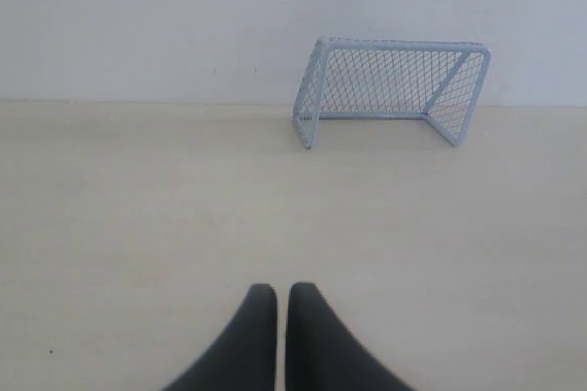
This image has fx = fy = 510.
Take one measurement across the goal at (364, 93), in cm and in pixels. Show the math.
Actual size: about 21.8 cm
Edge pixels: (296, 93), (479, 93)
Size in the image = 479 - 296 = 183 px
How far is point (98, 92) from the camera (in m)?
0.636
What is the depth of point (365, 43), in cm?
54.5
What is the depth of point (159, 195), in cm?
48.5
